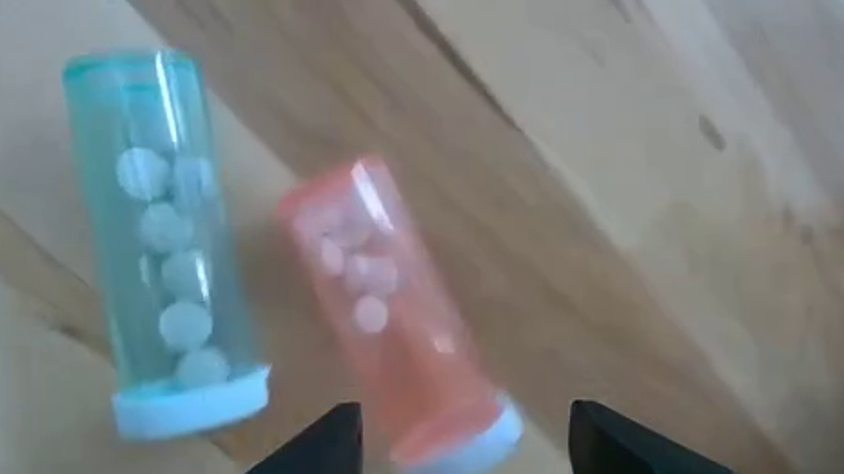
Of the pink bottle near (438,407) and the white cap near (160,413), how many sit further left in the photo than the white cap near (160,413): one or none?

None

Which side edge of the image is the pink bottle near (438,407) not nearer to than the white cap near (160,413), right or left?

Left

